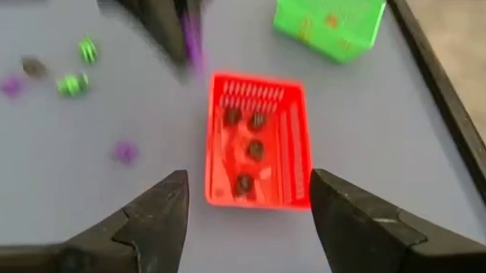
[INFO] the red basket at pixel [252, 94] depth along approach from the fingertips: 0.28 m
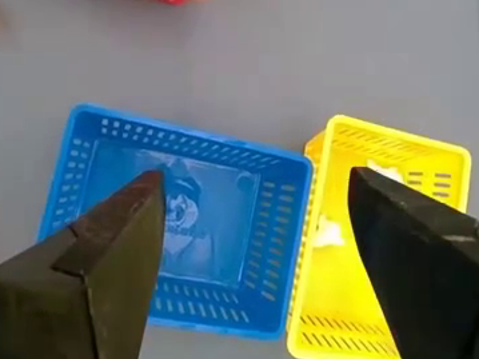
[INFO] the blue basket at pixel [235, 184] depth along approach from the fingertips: 0.19 m
